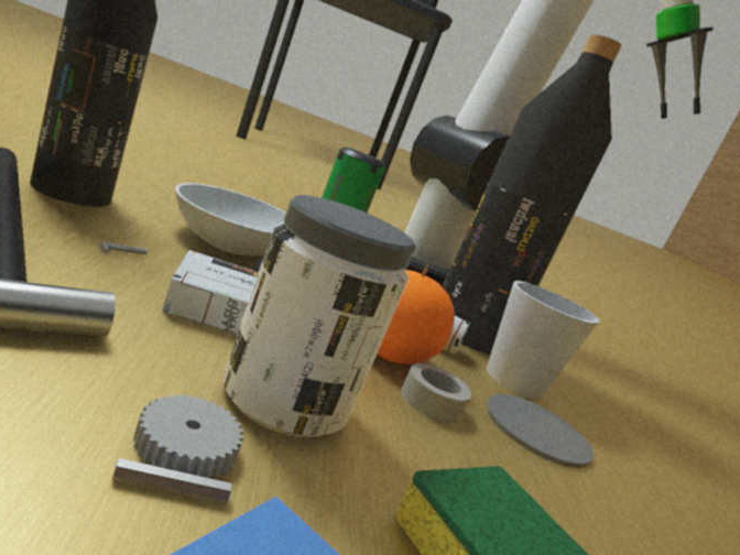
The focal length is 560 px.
(1) The jar at (x=316, y=316) is how far from the camera? Roughly is fine.
Solution: 28cm.
(2) Tell me the distance between the camera and the bowl at (x=229, y=209). Roughly is fine.
Solution: The camera is 63cm from the bowl at (x=229, y=209).
(3) How far away does the bottle at (x=533, y=192) sit from the point where this was shot? Roughly is fine.
Solution: Around 53cm.
(4) How far from the camera would you say the coaster at (x=540, y=431) is? Roughly is fine.
Solution: About 44cm from the camera.
(5) How far does the camera sit from point (x=412, y=305)? Roughly is fine.
Solution: Its depth is about 43cm.
